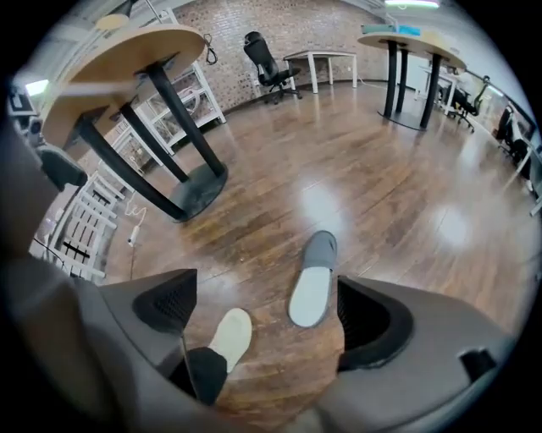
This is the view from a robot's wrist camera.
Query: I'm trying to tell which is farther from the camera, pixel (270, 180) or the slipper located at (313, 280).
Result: pixel (270, 180)
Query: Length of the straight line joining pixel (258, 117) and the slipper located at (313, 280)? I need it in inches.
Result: 72.8 in
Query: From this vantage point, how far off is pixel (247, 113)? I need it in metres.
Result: 1.685 m
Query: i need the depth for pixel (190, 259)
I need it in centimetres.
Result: 58.5 cm
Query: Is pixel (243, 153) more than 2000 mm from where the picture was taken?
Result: no
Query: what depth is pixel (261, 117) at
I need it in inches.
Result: 54.9 in
